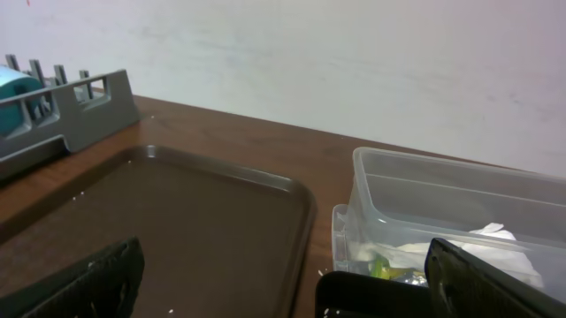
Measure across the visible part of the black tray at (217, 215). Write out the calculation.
True size: about 30.9 cm
Opposite edges: (22, 212), (303, 255)
Size in the image = sqrt((303 - 22)^2 + (255 - 212)^2) = 284 px
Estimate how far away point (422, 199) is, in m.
0.35
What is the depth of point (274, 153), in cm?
50.8
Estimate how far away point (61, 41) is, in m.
0.64
